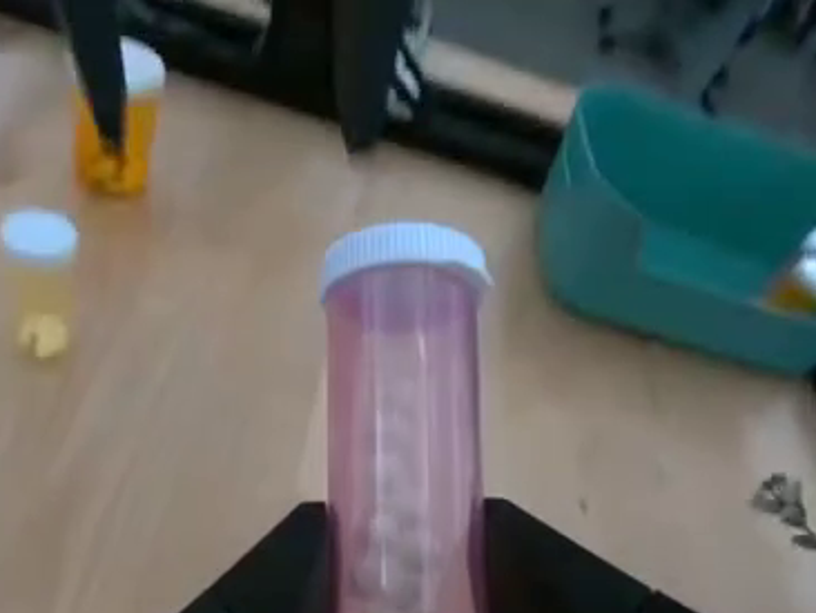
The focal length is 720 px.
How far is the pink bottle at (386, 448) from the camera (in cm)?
10.1
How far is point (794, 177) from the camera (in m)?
0.464
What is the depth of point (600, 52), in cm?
299.0
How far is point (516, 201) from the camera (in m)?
0.485
